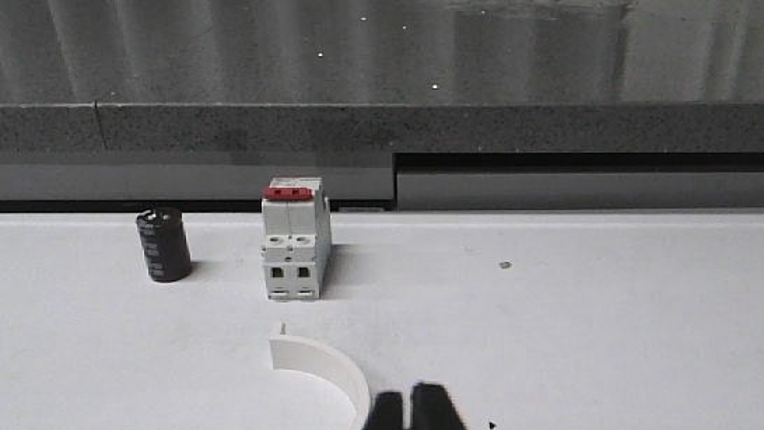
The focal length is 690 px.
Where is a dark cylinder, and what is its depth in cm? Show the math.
Location: (160, 226)
Endpoints: (157, 209), (171, 281)
Size in the image = √((171 - 157)² + (281 - 209)²) = 73 px
Actual size ≈ 5.2 cm
Distance from the camera = focal length · actual size / size in the image = 690 · 5.2 / 73 = 49.2 cm
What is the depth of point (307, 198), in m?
0.452
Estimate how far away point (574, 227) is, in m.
0.555
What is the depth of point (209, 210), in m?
0.593
